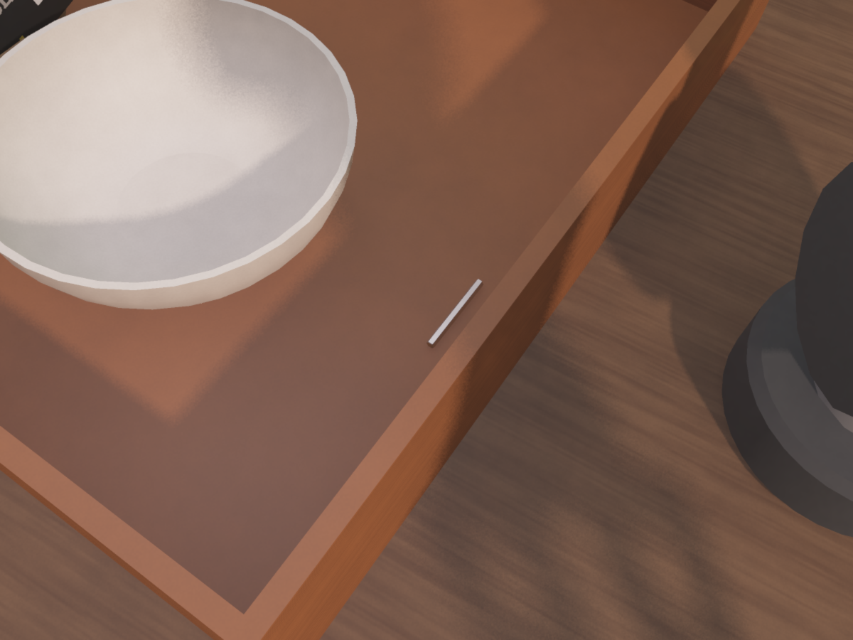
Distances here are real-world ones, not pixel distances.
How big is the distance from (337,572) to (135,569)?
0.195ft

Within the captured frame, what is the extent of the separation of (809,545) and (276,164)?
268 millimetres

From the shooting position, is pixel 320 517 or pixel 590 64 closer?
pixel 320 517

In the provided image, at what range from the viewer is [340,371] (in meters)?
0.33

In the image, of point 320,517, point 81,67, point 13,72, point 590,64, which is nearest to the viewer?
point 320,517

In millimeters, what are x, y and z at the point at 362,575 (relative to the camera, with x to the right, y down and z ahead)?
(-22, 90, 292)

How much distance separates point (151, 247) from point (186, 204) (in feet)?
0.09

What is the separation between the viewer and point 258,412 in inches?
12.70

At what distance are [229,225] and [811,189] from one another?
0.27 meters

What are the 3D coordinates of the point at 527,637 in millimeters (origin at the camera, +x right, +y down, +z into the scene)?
(35, 109, 287)

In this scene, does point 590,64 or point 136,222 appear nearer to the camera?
point 136,222

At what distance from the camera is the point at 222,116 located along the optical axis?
0.39m

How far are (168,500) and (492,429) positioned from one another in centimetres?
12.4

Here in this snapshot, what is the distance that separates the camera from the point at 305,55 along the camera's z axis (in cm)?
35.8

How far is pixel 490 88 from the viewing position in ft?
1.36

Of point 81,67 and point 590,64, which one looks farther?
point 590,64

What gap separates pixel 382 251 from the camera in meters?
0.36

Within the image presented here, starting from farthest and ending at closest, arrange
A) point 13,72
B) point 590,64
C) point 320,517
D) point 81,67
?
1. point 590,64
2. point 81,67
3. point 13,72
4. point 320,517

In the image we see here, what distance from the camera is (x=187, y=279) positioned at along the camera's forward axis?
288mm

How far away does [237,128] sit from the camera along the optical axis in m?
0.39

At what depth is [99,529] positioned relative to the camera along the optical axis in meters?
0.23

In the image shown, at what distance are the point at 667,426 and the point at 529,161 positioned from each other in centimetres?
14.1

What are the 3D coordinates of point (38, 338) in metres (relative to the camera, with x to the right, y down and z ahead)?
(-0.156, 0.008, 0.335)
